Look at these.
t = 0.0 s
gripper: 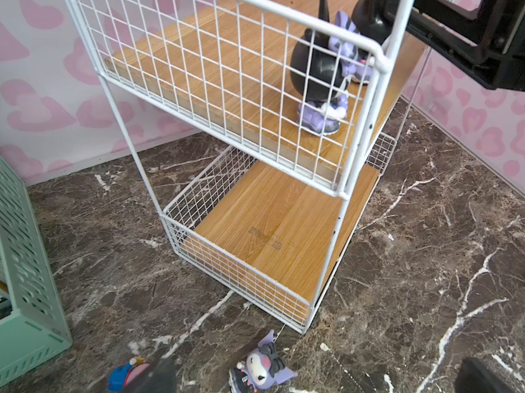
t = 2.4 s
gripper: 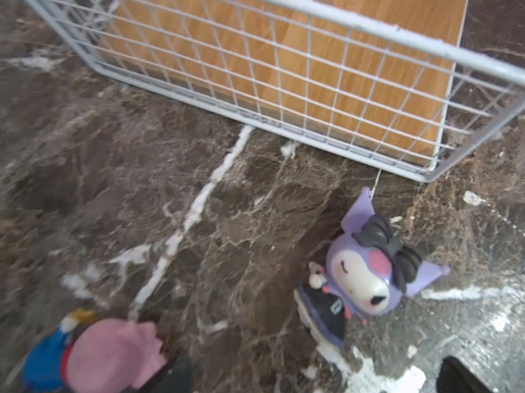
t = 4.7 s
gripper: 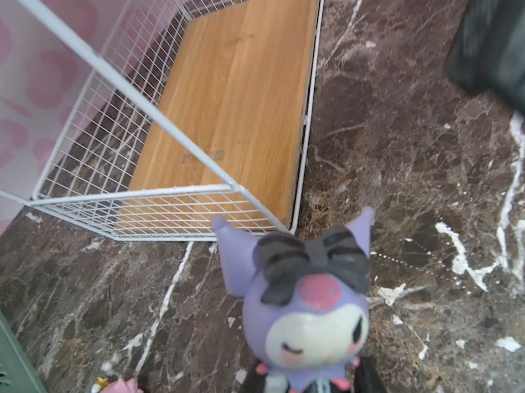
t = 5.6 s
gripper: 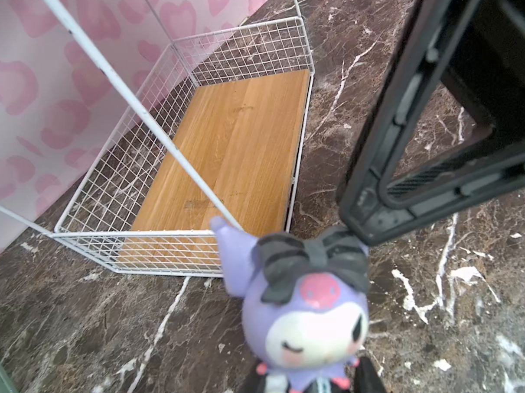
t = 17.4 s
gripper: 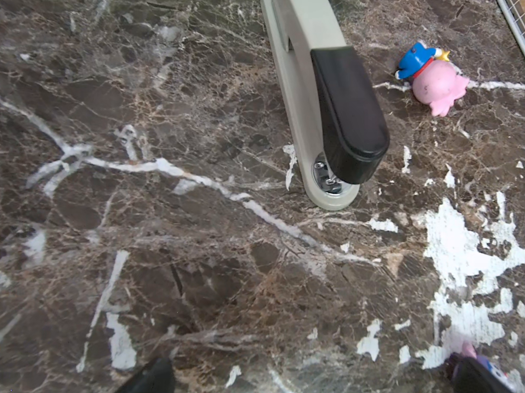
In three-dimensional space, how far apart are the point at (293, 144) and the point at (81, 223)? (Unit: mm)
That's roughly 124 millimeters.
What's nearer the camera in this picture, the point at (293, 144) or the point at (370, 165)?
The point at (370, 165), it seems.
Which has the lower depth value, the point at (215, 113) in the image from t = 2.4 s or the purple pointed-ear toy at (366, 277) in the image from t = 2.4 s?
The closer one is the purple pointed-ear toy at (366, 277) in the image from t = 2.4 s.
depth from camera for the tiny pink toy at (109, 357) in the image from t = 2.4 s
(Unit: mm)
The tiny pink toy at (109, 357) in the image from t = 2.4 s sits about 129 millimeters away.
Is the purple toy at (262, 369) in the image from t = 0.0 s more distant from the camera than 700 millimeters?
no
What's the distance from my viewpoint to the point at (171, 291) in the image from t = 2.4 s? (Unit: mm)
156 millimeters from the camera.
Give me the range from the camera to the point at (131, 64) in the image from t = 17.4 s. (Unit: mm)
The camera is 196 millimeters from the point at (131, 64) in the image from t = 17.4 s.
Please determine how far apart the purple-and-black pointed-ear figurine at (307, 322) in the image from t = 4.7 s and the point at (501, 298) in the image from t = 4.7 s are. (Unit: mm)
~153 millimeters
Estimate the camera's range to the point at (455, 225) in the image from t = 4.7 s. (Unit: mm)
Roughly 174 millimeters from the viewpoint.
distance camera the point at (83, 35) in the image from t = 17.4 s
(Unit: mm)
Somewhere near 198 millimeters.
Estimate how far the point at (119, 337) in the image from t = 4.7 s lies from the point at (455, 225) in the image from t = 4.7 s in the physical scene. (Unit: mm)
Around 284 millimeters.
